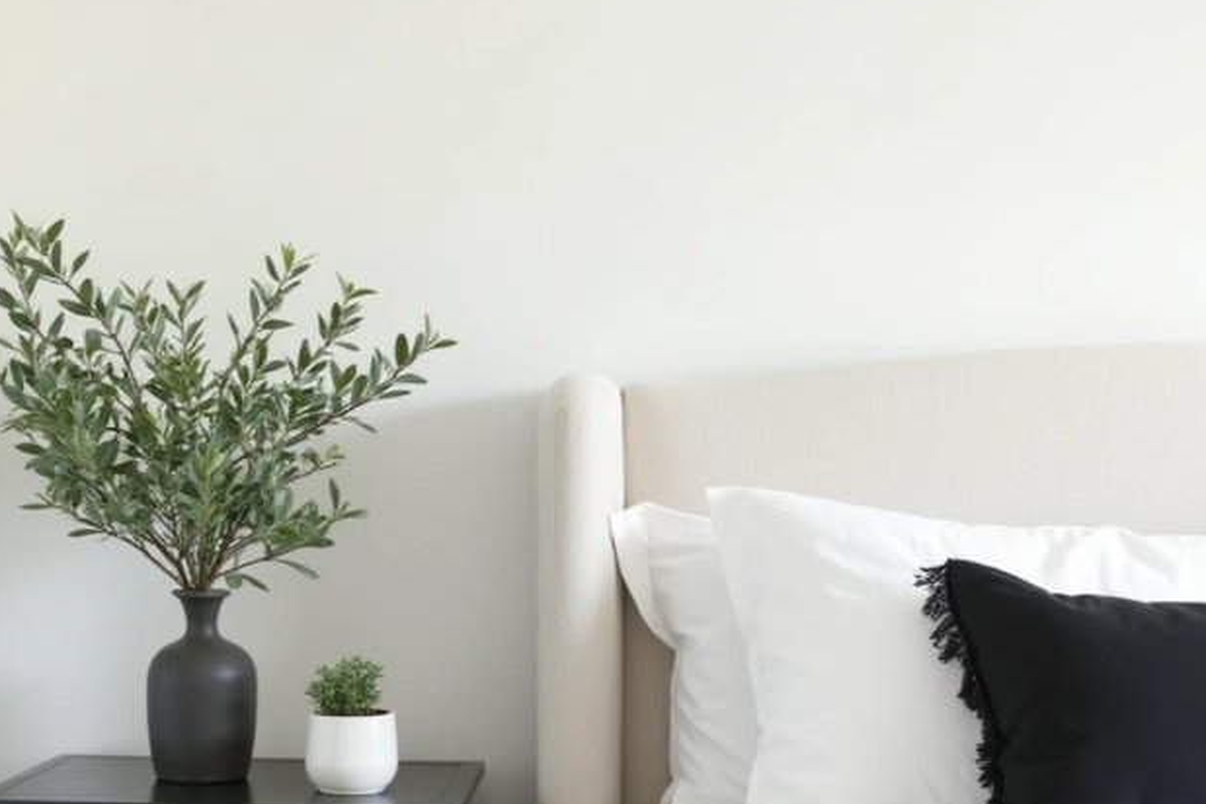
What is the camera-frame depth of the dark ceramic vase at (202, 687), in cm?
196.6
